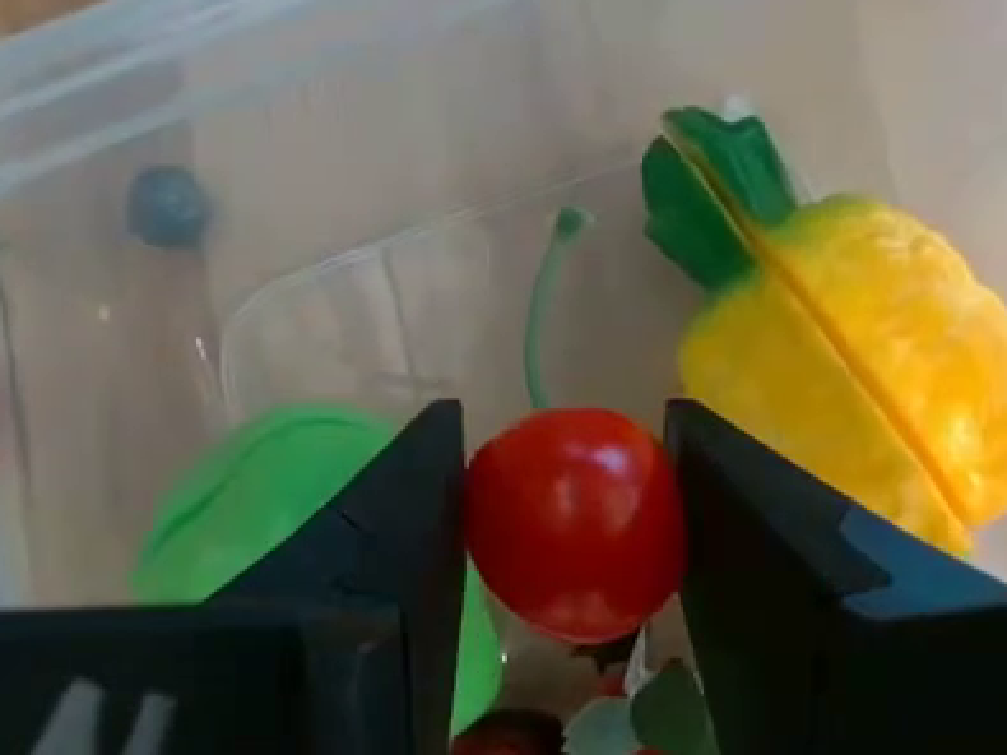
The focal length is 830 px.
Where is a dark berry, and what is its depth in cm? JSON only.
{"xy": [169, 207], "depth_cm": 16.1}
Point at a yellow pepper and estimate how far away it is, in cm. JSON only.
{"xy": [862, 348], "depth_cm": 11.3}
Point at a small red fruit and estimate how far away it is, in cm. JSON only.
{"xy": [574, 524], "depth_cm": 8.3}
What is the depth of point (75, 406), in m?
0.16
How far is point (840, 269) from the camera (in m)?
0.12
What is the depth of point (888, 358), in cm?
11.3
